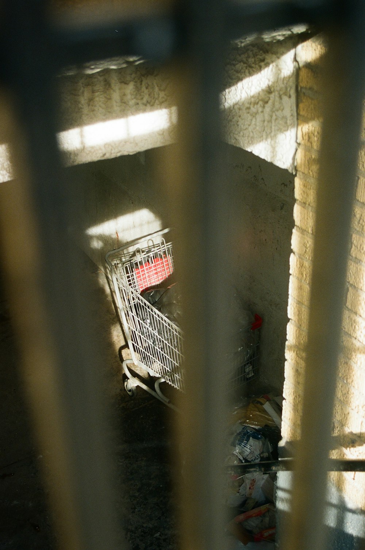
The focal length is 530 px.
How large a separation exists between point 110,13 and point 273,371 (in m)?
2.72

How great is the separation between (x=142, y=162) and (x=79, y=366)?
3.06m

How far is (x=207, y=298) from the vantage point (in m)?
0.51

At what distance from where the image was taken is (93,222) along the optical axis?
380 cm

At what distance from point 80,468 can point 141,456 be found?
2.48 meters

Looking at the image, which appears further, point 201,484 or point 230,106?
point 201,484

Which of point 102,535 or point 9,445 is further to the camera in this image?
point 9,445

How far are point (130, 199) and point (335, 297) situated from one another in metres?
3.22

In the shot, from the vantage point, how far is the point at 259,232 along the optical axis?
8.80ft

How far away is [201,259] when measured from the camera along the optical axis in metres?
0.49

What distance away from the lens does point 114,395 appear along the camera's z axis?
3.26m

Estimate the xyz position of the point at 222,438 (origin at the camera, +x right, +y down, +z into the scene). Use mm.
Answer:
(47, 190, 612)

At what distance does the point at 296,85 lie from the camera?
79 centimetres

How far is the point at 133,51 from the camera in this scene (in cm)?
38

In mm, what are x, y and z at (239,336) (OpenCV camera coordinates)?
(300, 319, 2756)

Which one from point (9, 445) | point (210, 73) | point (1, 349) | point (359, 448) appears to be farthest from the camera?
point (1, 349)

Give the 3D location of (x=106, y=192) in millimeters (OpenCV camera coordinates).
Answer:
(-570, -613, 3934)

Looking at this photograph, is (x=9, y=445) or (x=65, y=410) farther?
(x=9, y=445)

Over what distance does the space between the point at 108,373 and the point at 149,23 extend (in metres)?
3.23

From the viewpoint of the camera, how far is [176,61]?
1.34ft

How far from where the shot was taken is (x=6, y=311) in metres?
3.72

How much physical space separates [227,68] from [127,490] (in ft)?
8.51

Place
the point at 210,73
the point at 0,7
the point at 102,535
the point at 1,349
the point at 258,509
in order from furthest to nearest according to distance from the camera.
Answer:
the point at 1,349 > the point at 258,509 > the point at 102,535 > the point at 210,73 > the point at 0,7
